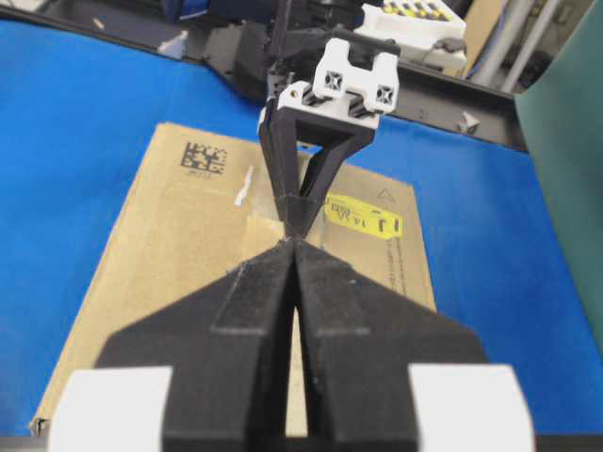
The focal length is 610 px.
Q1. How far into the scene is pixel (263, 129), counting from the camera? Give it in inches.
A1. 15.8 in

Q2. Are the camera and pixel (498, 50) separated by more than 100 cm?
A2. Yes

